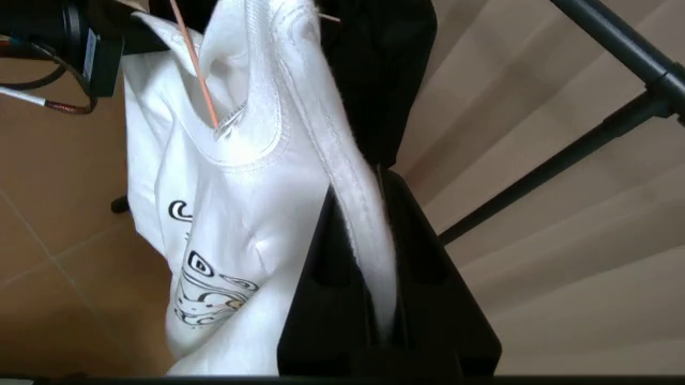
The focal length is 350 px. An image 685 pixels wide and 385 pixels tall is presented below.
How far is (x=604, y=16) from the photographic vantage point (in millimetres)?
281

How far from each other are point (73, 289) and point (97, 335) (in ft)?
0.499

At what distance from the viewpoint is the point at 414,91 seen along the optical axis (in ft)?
2.793

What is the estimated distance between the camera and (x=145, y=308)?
102.4 centimetres

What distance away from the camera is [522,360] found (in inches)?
45.04

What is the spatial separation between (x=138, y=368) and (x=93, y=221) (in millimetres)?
472

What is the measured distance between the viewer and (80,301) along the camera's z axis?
0.958 metres

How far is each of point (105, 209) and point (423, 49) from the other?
3.536 ft

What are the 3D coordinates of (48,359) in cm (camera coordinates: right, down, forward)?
(-75.4, 43.0, 86.7)

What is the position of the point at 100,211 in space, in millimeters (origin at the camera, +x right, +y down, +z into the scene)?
(-781, 59, 1096)

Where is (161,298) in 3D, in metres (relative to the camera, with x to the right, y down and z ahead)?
(-0.560, 0.329, 1.055)

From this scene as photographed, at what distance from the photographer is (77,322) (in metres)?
0.932

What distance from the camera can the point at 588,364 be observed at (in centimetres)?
97.0

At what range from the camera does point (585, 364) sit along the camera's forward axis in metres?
0.973

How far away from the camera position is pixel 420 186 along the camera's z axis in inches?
41.09
